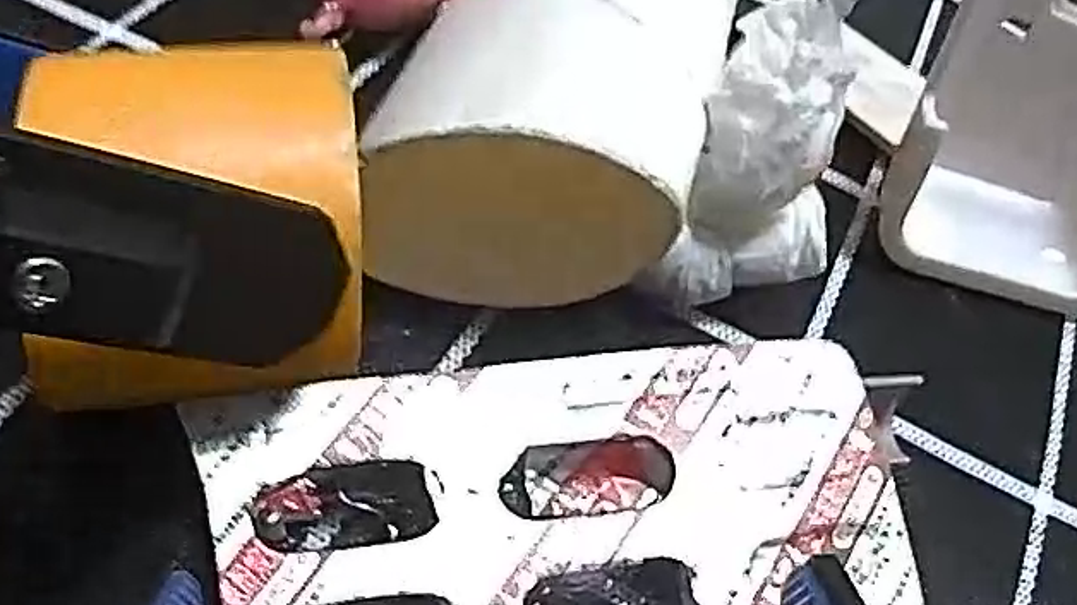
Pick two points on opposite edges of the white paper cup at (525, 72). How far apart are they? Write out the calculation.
Actual size ≈ 4.5 cm
Edges: (419, 45), (703, 118)
Size in pixels = √((703 - 419)² + (118 - 45)²) = 293 px
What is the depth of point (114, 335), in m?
0.099
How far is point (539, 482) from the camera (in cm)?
13.1
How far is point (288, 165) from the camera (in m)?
0.118
